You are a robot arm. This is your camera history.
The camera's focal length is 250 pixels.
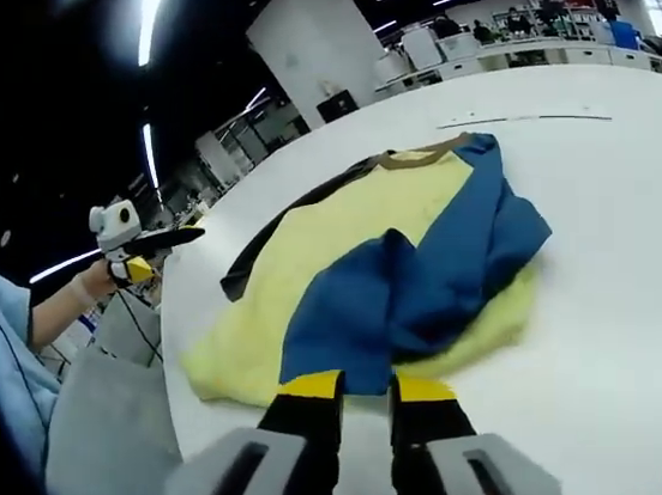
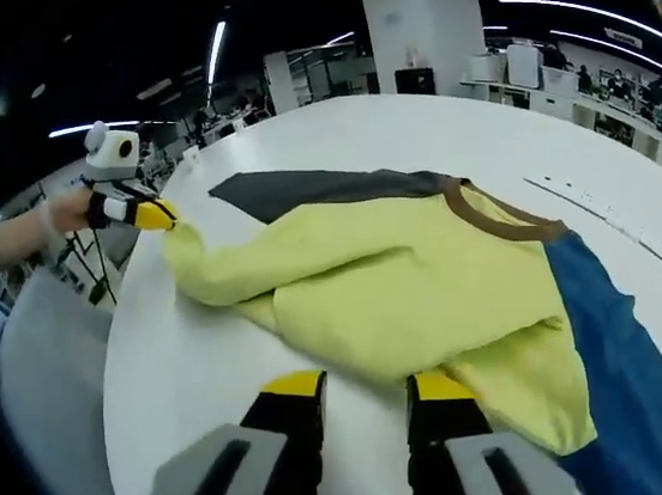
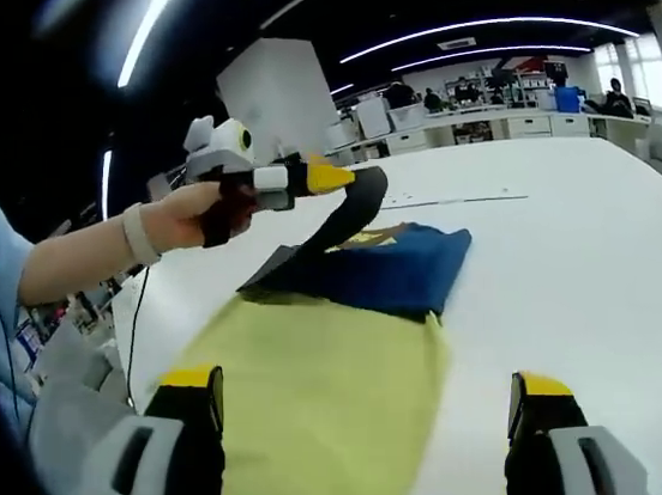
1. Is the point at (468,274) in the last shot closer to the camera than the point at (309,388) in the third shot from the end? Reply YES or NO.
NO
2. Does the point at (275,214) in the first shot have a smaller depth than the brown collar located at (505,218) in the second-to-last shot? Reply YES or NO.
NO
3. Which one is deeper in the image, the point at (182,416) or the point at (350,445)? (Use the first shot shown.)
The point at (182,416)
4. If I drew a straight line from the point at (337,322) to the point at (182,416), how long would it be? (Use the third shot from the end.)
0.221 m
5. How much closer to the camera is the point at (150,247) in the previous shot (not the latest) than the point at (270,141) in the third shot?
2.411 m
